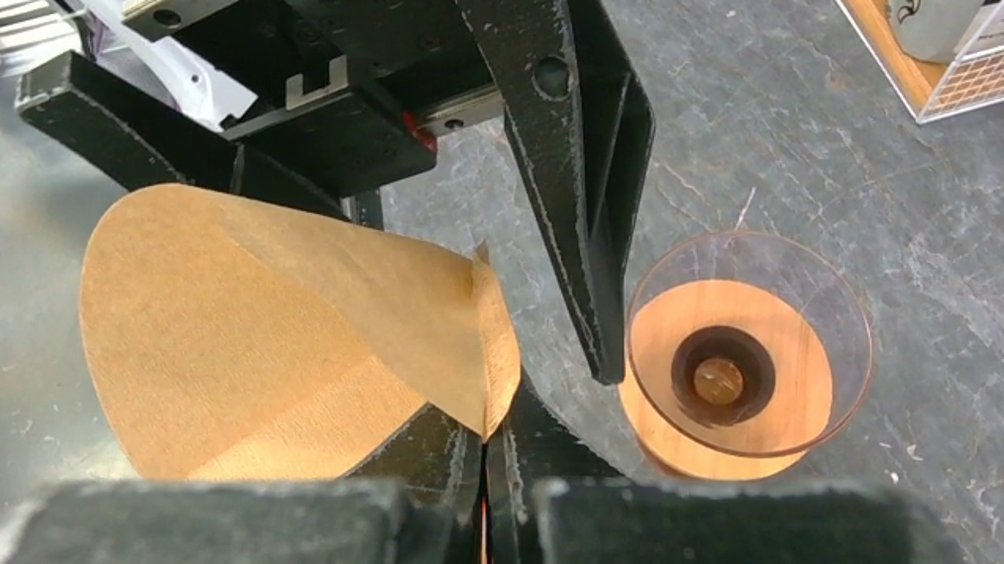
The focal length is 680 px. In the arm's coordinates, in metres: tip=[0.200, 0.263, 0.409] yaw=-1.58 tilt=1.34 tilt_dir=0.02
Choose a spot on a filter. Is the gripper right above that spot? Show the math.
Filter: at (751, 345)
Where the gripper would land: (560, 530)
Gap right in the picture ≈ 0.122 m
Gap up in the picture ≈ 0.085 m
Picture right, in the arm's axes = (cos(yaw), sin(yaw)) = (cos(-1.58), sin(-1.58)) = (-0.009, -1.000)
Picture up, in the arm's axes = (-sin(yaw), cos(yaw)) = (1.000, -0.009)
Move = gap right × picture right + gap up × picture up = 0.122 × (-0.009, -1.000) + 0.085 × (1.000, -0.009) = (0.084, -0.123) m
Goal = tip + move = (0.200, 0.263) + (0.084, -0.123) = (0.284, 0.140) m
Distance to move = √(0.084² + (-0.123)²) = 0.149 m
Lined up (within 0.02 m)? 0.149 ≥ 0.02, so no
